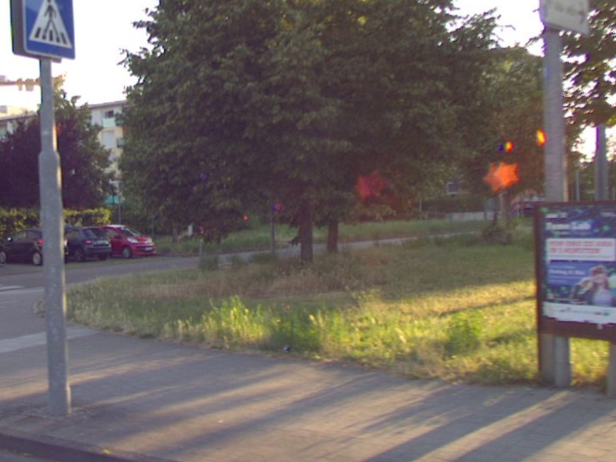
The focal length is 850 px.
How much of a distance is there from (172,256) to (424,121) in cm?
2382

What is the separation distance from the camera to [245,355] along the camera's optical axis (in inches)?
355

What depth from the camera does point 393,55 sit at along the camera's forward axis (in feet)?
51.9

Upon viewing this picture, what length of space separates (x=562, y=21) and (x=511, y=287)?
10.5 m

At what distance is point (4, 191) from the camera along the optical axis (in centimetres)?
4215

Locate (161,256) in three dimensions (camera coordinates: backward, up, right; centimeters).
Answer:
(-3855, -116, -664)

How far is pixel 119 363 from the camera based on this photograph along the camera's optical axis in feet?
28.8

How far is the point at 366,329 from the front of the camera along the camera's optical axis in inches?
432

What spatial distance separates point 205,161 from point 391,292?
4.11 meters

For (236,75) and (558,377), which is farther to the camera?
(236,75)

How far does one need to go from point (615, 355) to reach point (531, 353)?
76 centimetres

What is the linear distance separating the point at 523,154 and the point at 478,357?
26501 millimetres

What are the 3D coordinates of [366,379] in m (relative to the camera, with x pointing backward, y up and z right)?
(-7.77, -1.27, 0.48)

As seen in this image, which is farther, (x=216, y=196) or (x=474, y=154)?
(x=216, y=196)

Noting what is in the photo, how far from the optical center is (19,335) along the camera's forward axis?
445 inches

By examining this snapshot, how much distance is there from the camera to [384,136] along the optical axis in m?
17.5

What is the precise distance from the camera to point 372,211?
16032 millimetres

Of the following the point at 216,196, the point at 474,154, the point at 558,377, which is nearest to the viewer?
the point at 558,377

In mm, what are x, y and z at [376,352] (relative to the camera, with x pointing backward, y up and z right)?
(-9037, -1200, 657)

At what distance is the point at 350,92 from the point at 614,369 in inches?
428

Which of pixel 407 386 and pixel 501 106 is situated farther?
pixel 501 106

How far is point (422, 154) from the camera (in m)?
16.9

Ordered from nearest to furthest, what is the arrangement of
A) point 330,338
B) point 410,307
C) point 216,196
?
point 330,338 → point 410,307 → point 216,196
